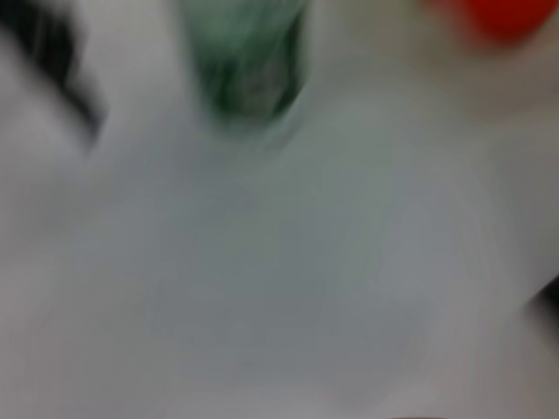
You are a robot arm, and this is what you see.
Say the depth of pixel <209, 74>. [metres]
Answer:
0.243 meters
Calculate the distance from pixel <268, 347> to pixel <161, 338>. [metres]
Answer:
0.054 meters
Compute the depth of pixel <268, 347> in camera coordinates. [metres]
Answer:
0.260 meters
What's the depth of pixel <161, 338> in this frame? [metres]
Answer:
0.266 meters
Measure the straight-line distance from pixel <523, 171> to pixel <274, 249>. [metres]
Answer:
0.140 meters
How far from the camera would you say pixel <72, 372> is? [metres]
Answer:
0.262 meters
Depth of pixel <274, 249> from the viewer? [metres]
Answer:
0.280 meters
